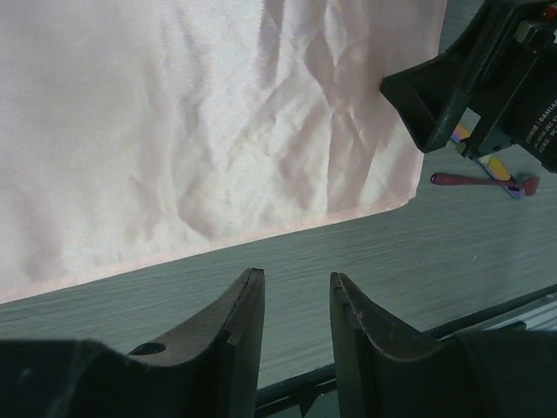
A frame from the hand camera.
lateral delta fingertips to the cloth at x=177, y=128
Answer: Left: 7.6 cm.
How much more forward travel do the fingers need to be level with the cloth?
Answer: Roughly 11.9 cm.
